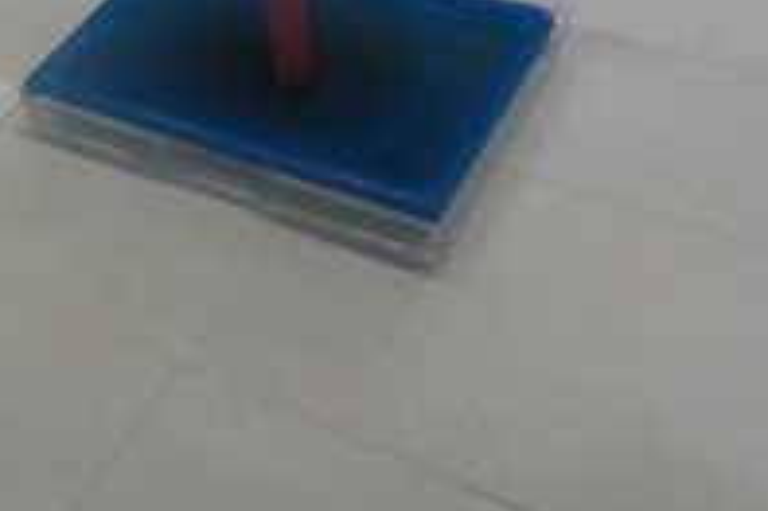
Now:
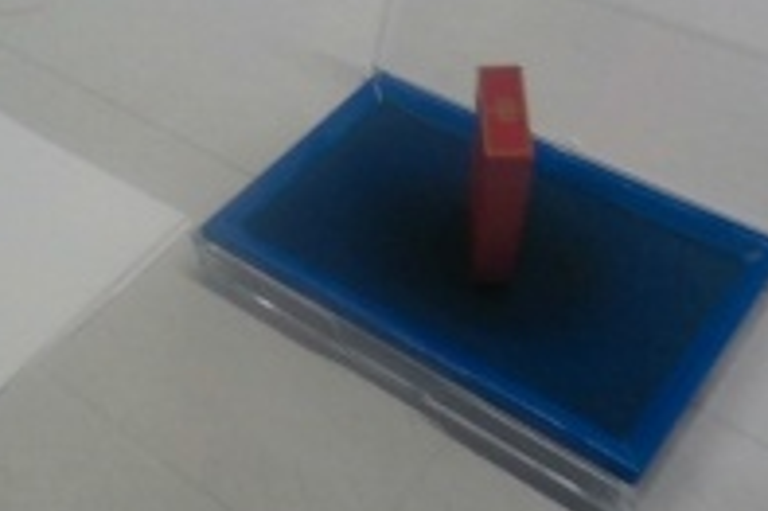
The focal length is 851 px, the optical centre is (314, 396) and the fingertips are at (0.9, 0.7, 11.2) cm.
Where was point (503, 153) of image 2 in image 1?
out of view
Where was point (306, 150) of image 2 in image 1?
[116, 3]
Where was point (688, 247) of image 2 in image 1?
[468, 28]
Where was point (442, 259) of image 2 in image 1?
[250, 73]
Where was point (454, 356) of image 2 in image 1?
[269, 147]
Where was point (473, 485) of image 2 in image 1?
[304, 261]
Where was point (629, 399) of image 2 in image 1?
[427, 157]
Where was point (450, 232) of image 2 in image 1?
[254, 49]
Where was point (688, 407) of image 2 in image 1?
[480, 157]
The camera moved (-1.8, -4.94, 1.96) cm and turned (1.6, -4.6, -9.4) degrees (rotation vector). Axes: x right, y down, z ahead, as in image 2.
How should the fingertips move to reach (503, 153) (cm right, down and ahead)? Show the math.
In image 1: out of view, so can't triangulate
Depth ≈ 18.3 cm
Right of the camera = (x − centre x) × depth / focal length = (503 − 314) × 18.3 / 851 = 4.1 cm
Down from the camera = (y − centre y) × depth / focal length = (153 − 396) × 18.3 / 851 = -5.2 cm
Offset = (right, down, depth) − fingertips = (4.1, -5.2, 18.3) − (0.9, 0.7, 11.2) = (3.2, -5.9, 7.1) cm
Between the fingers? no
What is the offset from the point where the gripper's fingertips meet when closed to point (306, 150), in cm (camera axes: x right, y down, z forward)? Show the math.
In image 1: (116, 3)
Lens distortion: small
Corrected for the turn = (116, 3) rotated by (-1.6, 4.6, 9.4) degrees = (251, 15)
Disparity in y = 15 − 150 = -135 px
Pixels from centre = 15 − 396 = -381 px
Depth = (focal length × move down − pixels from centre × move ahead) / disparity = (851 × (-4.94) − (-381) × 1.96) / (-135) = (-4203.94 − (-746.76)) / (-135) = -3457.18 / (-135) = 25.6 cm
Right of the camera = (x − centre x) × depth / focal length = (306 − 314) × 25.6 / 851 = -0.2 cm
Down from the camera = (y − centre y) × depth / focal length = (150 − 396) × 25.6 / 851 = -7.4 cm
Offset = (right, down, depth) − fingertips = (-0.2, -7.4, 25.6) − (0.9, 0.7, 11.2) = (-1.1, -8.1, 14.4) cm
Between the fingers? no
